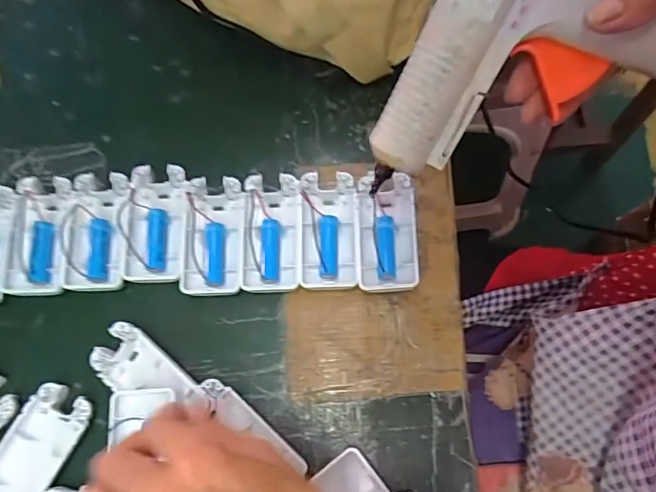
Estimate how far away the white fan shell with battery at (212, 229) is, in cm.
37.5
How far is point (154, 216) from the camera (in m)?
0.360
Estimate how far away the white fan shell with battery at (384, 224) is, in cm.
37.7
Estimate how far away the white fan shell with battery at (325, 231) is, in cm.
37.7
